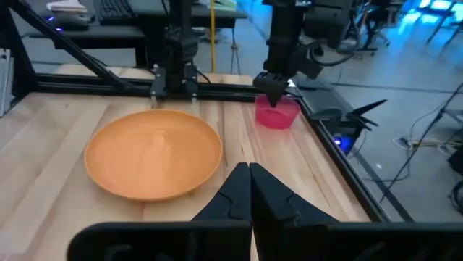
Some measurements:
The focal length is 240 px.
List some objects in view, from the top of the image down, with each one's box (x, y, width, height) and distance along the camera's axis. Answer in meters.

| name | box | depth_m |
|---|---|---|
| black computer mouse | [48, 14, 41, 17] | 0.811 |
| orange plate | [85, 109, 137, 92] | 0.468 |

